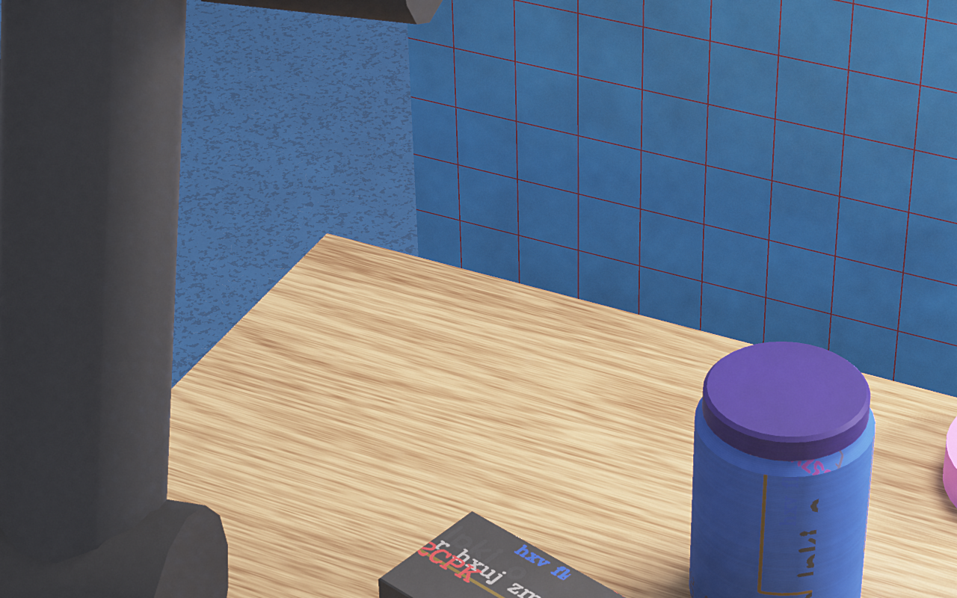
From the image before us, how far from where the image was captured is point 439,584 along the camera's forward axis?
3.753 ft

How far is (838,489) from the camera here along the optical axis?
114.9 cm

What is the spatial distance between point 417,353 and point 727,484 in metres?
0.316

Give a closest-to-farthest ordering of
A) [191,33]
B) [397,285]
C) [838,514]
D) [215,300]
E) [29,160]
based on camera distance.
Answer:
[29,160], [838,514], [397,285], [215,300], [191,33]

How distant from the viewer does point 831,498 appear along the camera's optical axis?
1.149 metres

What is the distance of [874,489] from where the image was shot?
1306 mm

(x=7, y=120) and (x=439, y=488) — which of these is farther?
(x=439, y=488)

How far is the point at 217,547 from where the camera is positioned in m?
1.034

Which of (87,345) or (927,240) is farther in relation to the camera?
(927,240)

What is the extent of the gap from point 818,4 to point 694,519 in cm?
38.9

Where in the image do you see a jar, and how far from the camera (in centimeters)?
(780, 475), 113.7 centimeters

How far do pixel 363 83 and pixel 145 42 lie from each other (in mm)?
2329

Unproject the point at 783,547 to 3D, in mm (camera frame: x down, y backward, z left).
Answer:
(121, -1161, -148)

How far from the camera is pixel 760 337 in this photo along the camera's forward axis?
159.5 centimetres

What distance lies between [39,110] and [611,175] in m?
0.696

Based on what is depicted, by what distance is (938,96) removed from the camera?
1436mm

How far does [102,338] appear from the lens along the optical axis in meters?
0.957

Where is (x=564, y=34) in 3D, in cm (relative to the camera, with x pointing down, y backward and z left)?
(-17.1, -153.8, -5.5)
